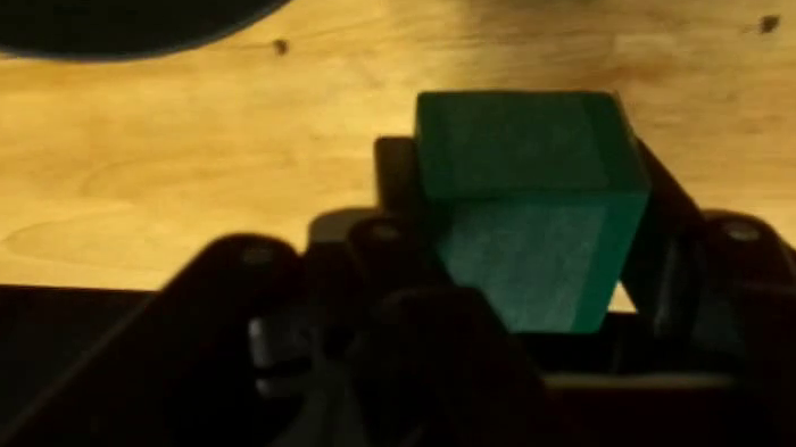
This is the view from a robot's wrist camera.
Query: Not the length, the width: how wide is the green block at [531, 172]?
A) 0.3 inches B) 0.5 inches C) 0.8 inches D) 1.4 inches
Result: D) 1.4 inches
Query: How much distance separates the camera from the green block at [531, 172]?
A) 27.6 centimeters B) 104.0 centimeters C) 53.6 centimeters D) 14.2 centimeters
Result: D) 14.2 centimeters
